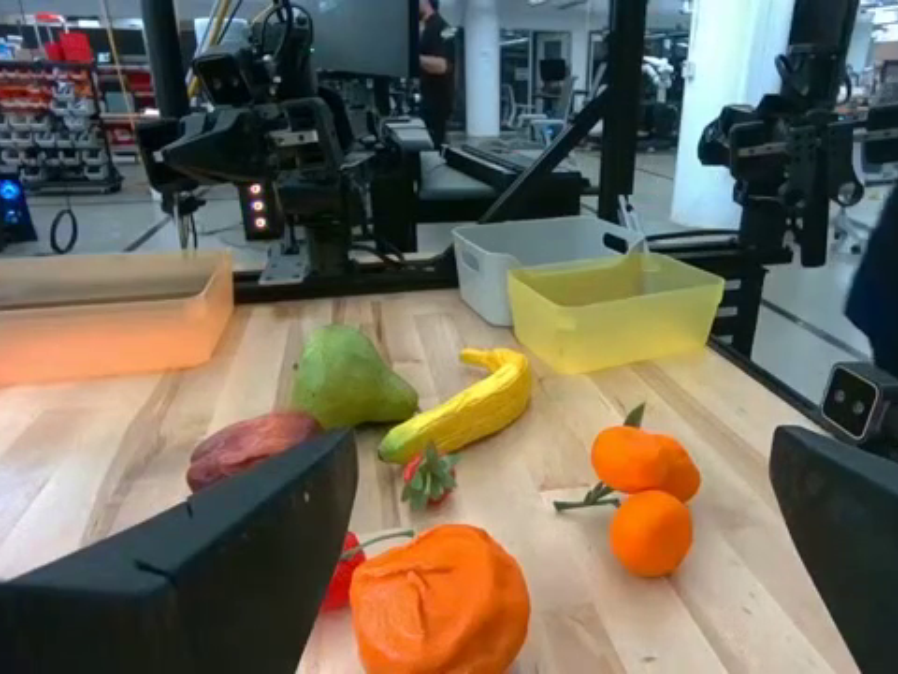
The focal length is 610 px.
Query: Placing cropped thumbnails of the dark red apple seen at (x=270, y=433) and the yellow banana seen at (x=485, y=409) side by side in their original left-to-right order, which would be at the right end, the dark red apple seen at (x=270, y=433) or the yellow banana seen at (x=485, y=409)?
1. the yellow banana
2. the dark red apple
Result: 1. the yellow banana
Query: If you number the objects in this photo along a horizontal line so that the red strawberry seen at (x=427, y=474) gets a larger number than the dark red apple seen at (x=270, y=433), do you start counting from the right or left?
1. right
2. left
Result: 2. left
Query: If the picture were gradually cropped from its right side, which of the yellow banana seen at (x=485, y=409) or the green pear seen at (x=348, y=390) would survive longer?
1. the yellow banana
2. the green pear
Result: 2. the green pear
